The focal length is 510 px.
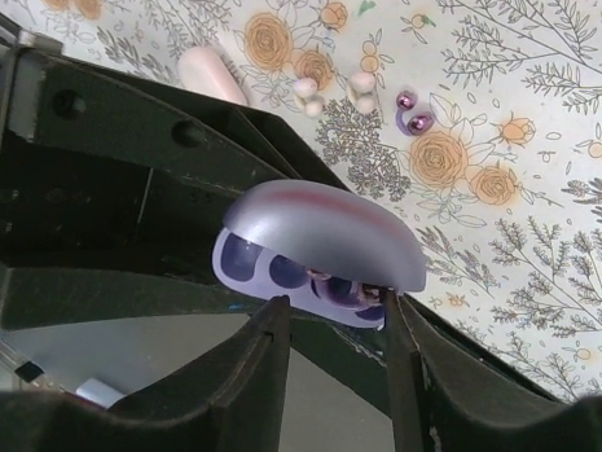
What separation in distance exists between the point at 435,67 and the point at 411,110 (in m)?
0.032

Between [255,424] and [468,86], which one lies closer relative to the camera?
[255,424]

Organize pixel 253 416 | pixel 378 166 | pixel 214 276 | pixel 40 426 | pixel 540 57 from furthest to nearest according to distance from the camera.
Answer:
pixel 378 166
pixel 540 57
pixel 214 276
pixel 253 416
pixel 40 426

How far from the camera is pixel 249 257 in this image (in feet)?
0.542

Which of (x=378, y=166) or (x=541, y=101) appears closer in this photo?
(x=541, y=101)

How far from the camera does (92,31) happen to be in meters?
0.451

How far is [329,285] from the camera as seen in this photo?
0.167m

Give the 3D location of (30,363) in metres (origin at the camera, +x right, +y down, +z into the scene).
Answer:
(-0.411, 0.210, 0.800)

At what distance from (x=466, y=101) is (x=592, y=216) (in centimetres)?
10.7

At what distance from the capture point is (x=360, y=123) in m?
0.358

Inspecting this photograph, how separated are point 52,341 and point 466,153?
648 millimetres

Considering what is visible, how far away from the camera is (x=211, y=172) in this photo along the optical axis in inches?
6.37

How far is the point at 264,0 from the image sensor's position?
358 millimetres

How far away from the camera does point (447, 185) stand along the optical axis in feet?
1.128

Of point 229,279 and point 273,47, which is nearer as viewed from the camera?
point 229,279

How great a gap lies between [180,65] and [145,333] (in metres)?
0.342

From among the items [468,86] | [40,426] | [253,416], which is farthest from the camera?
[468,86]

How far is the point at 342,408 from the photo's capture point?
0.492 metres

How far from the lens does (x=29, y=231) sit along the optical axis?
15.9 centimetres

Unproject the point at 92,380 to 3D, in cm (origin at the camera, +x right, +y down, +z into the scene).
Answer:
(-28.8, 21.4, 72.1)

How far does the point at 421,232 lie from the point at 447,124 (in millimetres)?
82

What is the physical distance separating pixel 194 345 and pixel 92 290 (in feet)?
1.395

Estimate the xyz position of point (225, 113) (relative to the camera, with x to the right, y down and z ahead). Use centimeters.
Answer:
(-2.8, -4.2, 19.4)
